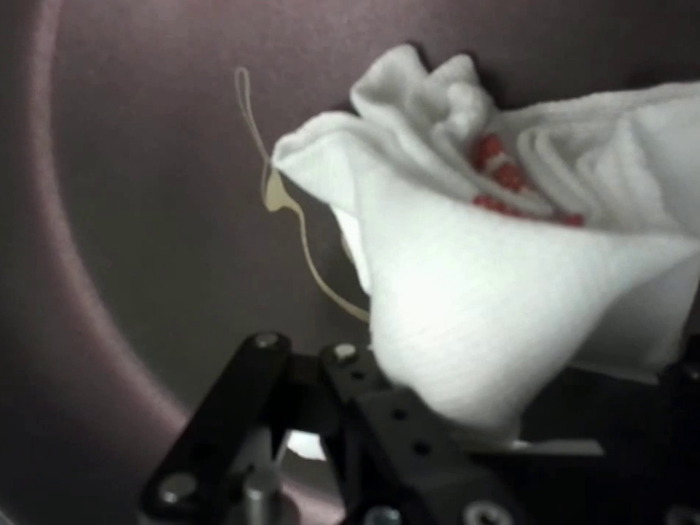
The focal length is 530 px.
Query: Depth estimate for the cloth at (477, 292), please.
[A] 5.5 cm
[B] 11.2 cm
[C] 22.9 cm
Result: B
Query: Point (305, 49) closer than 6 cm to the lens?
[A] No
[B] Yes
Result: A
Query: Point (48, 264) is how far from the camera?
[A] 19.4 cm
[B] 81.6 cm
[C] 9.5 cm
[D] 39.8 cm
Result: A
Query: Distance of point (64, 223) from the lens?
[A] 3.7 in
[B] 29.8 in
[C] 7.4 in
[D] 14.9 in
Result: C
